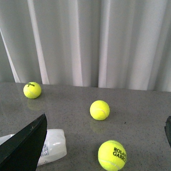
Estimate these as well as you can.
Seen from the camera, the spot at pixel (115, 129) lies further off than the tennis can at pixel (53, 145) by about 11.0 centimetres.
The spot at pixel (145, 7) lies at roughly 50.1 centimetres from the camera.
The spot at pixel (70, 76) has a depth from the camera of 69.5 centimetres.
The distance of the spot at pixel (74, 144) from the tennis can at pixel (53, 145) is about 8.1 centimetres.
